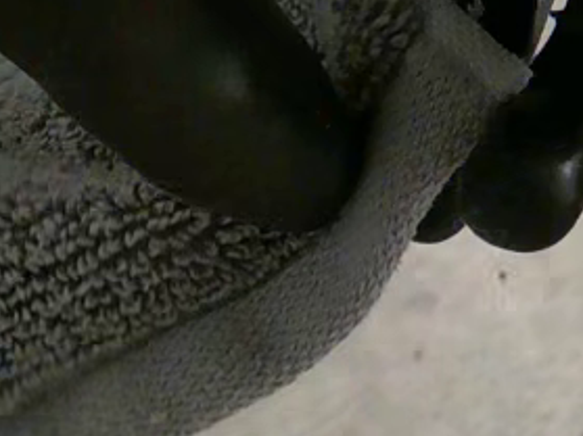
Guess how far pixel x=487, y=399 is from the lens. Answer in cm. 65.1cm
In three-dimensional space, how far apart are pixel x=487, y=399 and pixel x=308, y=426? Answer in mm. 160mm
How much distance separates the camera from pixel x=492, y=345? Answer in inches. 26.6in
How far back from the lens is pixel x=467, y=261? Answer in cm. 70.5cm
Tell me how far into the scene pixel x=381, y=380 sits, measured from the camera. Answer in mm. 626mm
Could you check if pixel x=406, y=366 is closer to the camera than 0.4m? no
